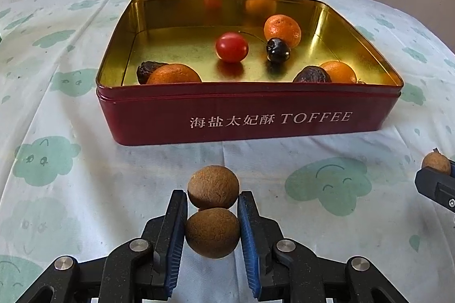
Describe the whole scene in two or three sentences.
A dark gripper reaches over a pale cloth with green cloud shapes, with two round brown objects between its fingers. Beyond it is an open dark red tin with a shiny gold inside, holding several small red, orange and dark round items. Part of another dark device with a brown object at its tip shows at the right edge.
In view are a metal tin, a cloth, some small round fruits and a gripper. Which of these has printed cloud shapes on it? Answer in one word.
Cloth
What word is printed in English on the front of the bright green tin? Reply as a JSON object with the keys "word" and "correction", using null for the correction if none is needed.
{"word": "TOFFEE", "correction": "The outside of the tin is dark red, not bright green."}
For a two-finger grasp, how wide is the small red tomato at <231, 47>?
31 millimetres
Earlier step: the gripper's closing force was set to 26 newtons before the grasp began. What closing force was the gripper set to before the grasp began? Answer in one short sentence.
The closing force was set to 26 newtons.
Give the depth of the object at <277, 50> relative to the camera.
230 millimetres
